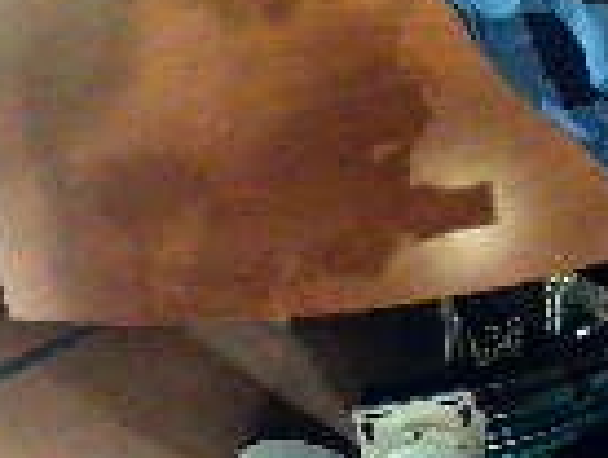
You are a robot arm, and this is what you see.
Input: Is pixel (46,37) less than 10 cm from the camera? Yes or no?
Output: No.
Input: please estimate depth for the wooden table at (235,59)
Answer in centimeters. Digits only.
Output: 26.0
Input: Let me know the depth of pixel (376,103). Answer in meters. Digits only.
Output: 0.245
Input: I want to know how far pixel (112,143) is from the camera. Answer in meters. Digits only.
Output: 0.295
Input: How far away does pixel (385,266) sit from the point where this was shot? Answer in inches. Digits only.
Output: 10.3
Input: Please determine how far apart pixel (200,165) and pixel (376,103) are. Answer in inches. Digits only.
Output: 6.3
